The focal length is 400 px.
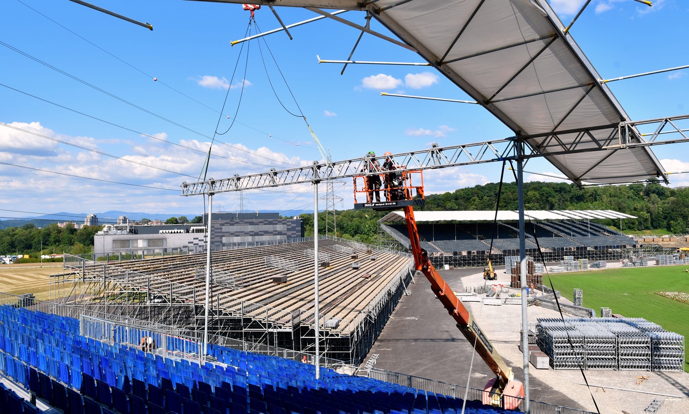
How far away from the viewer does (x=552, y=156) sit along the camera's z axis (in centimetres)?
1449

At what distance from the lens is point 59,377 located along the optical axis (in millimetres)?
9844

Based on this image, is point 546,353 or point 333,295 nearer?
point 546,353

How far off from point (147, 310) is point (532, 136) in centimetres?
2516

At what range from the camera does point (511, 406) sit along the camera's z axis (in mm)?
13977

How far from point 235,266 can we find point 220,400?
24901 millimetres

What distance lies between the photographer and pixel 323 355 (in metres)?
21.1

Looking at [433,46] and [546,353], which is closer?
[433,46]

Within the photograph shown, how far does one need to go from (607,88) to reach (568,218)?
71102 millimetres

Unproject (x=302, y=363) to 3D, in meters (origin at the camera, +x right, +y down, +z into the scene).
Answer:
(-1.91, 7.11, 18.16)

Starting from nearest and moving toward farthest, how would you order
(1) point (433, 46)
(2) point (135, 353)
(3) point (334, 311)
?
(1) point (433, 46), (2) point (135, 353), (3) point (334, 311)

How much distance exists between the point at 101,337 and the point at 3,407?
1157cm

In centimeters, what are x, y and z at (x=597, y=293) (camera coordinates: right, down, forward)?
(2412, 826, 3797)

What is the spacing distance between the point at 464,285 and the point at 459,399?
33.4 meters

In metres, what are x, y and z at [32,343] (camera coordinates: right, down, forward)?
(-9.68, 4.23, 12.38)

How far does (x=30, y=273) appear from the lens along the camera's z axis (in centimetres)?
5103

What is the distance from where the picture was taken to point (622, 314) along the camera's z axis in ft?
95.8

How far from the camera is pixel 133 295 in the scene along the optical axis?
30.9 m

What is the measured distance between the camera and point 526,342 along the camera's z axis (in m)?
10.9

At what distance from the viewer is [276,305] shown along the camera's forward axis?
23219 mm

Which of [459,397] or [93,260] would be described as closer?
[459,397]

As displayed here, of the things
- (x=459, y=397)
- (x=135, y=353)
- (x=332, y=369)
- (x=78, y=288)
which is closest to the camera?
(x=135, y=353)

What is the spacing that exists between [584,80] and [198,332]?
2163 centimetres
